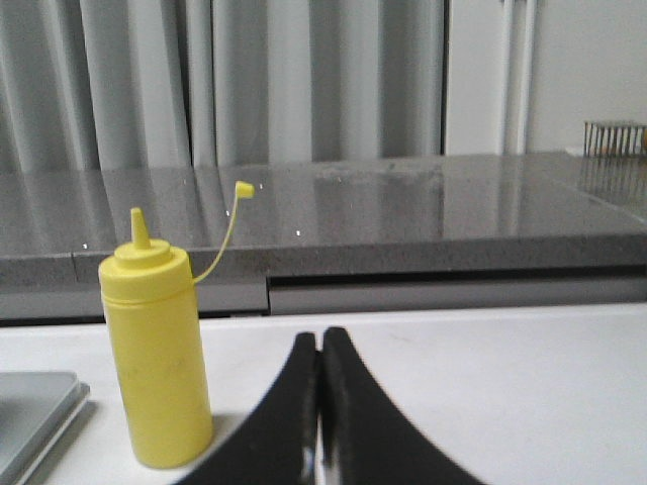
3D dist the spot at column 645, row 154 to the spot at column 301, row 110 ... 722 millimeters
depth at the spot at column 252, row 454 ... 67 millimeters
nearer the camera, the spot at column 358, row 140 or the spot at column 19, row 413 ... The spot at column 19, row 413
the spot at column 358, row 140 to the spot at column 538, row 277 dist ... 670 millimeters
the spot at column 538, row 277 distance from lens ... 607 millimeters
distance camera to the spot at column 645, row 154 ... 1010 millimeters
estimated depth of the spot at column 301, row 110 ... 1151 millimeters
